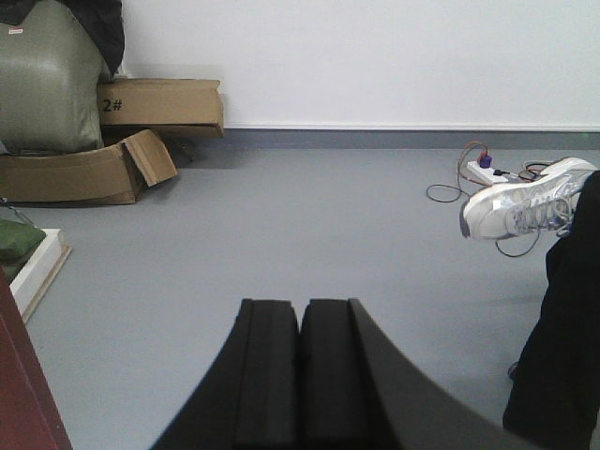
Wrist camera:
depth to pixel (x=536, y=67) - 2.19 m
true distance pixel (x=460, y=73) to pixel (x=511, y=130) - 0.42 m
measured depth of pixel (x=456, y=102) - 2.28 m
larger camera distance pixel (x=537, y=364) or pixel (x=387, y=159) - pixel (x=387, y=159)
